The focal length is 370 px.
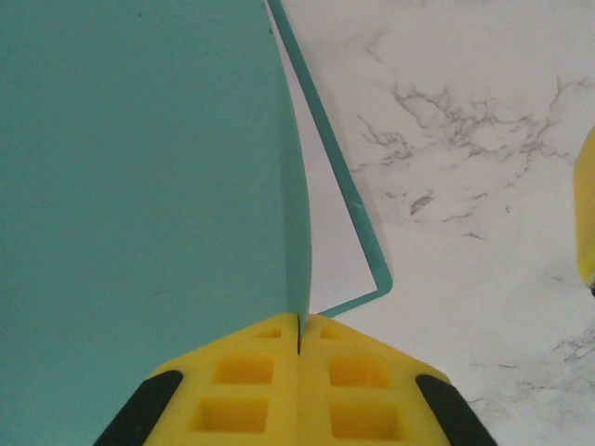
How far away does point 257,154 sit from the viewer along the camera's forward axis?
0.589 ft

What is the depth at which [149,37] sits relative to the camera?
17.9 centimetres

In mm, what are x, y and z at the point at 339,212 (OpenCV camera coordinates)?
(22, -5, 183)

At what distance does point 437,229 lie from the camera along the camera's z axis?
0.19 meters

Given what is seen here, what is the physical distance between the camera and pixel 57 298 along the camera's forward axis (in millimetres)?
174

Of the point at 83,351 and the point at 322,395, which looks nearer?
the point at 322,395

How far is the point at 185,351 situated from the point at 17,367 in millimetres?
81

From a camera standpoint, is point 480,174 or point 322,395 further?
point 480,174

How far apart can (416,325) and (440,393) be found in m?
0.13

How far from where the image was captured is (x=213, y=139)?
7.01 inches

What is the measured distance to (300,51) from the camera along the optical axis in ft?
0.61

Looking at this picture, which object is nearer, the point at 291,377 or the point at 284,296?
the point at 291,377

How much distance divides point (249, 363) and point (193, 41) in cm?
16.6

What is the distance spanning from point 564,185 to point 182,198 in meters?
0.20

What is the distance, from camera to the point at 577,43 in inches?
7.85

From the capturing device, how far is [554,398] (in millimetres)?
188

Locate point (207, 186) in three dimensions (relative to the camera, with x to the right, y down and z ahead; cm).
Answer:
(-4.3, -1.7, 17.7)

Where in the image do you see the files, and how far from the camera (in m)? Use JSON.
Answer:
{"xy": [329, 270], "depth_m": 0.181}
